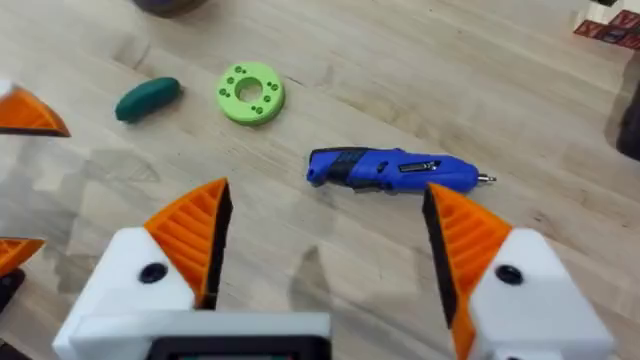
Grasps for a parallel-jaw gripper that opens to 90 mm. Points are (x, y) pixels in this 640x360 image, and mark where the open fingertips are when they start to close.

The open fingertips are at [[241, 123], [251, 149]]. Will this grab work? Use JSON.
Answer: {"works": false, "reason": "finger_hits_object"}

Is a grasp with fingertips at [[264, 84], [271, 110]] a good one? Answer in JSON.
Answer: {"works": false, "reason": "too_narrow"}

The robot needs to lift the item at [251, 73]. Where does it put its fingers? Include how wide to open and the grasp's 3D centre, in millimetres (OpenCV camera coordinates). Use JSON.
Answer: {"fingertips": [[253, 95], [288, 81]], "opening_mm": 51, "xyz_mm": [-74, -118, 502]}

